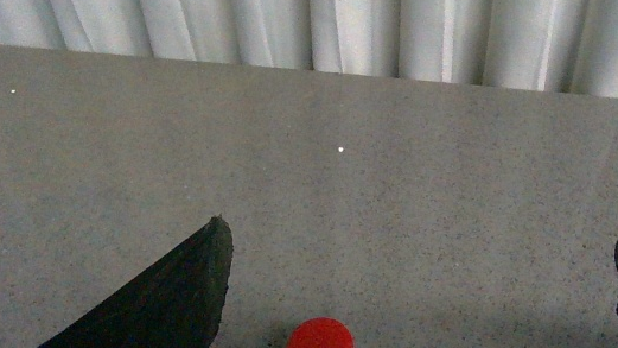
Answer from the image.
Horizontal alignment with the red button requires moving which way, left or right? Pretty sure it's left.
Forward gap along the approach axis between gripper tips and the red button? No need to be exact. 92 mm.
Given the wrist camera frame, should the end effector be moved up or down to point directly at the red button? Go down.
